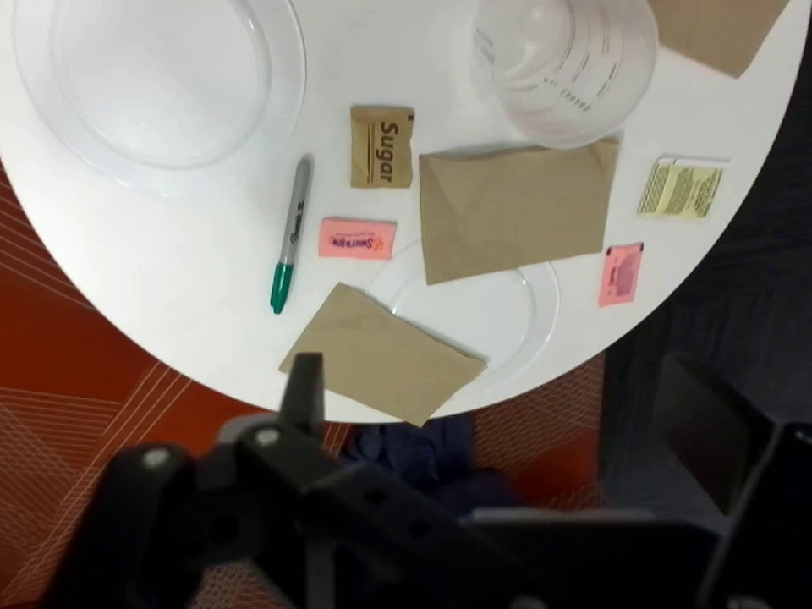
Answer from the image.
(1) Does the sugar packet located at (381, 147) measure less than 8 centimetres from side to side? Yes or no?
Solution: yes
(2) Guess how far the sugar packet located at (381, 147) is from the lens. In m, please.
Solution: 0.470
